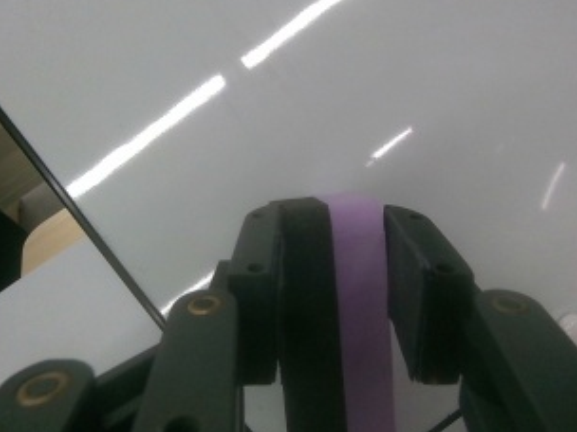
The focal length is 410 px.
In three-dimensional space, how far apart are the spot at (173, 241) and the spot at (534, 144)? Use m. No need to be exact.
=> ~0.14 metres.
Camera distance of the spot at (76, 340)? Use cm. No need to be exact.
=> ~29 centimetres.
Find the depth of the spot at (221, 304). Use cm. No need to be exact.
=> ~7 centimetres.
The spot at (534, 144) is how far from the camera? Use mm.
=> ~151 millimetres.
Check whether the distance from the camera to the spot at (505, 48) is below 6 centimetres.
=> No.
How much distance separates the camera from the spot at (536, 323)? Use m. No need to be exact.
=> ~0.07 metres.
